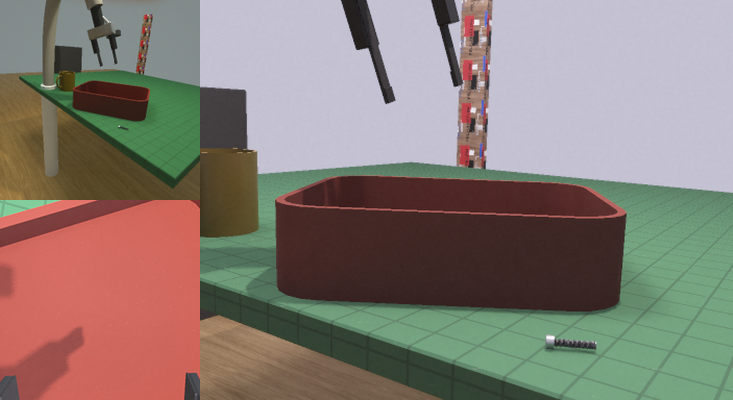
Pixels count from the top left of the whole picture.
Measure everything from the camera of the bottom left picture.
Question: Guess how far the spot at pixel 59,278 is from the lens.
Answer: 286 mm

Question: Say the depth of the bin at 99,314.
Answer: 294 mm

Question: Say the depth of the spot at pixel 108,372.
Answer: 301 mm

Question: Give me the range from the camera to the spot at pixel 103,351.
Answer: 298 mm

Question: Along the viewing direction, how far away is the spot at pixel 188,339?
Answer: 313 mm

